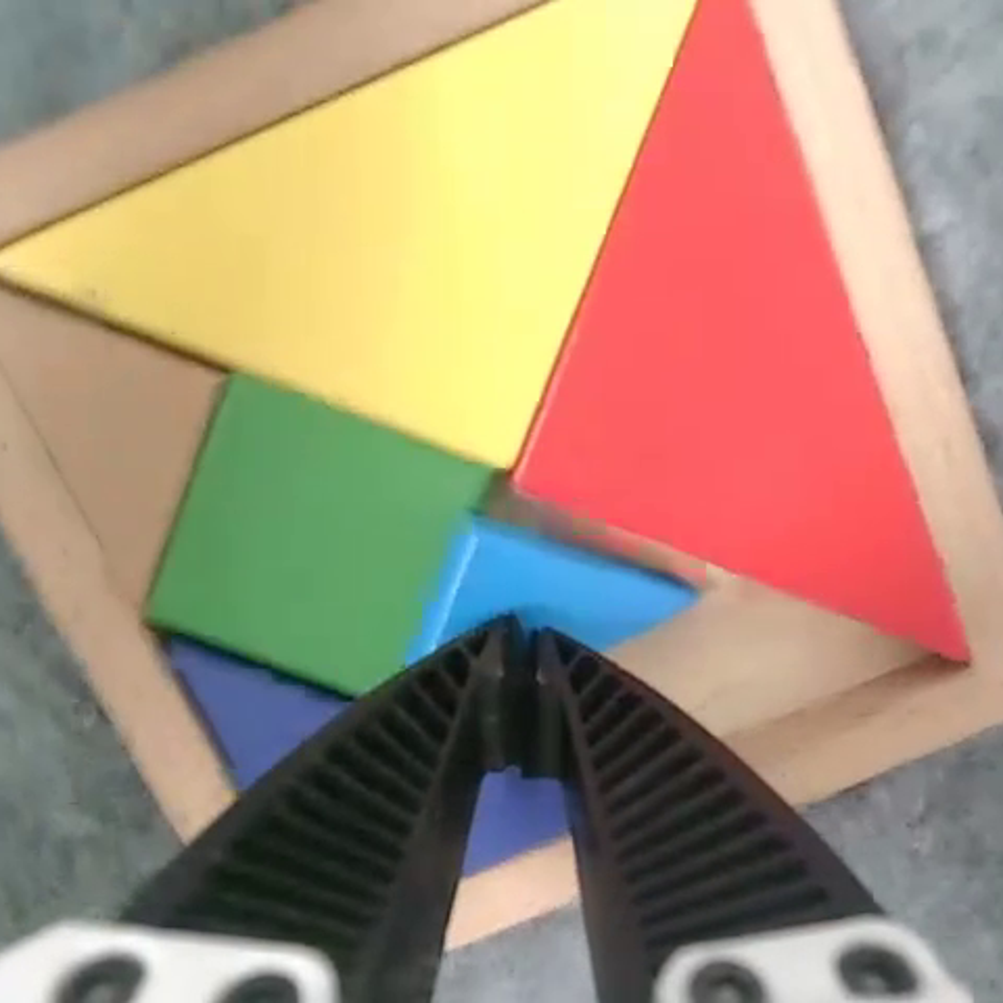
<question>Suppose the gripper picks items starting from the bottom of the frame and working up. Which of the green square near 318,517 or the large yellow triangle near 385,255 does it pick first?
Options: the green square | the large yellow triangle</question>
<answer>the green square</answer>
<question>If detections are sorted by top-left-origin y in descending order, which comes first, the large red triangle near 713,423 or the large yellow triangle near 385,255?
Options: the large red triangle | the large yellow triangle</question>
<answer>the large red triangle</answer>
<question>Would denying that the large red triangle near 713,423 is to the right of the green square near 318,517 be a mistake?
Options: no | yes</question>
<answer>yes</answer>
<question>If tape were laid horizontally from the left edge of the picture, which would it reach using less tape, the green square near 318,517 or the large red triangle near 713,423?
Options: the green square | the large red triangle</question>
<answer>the green square</answer>
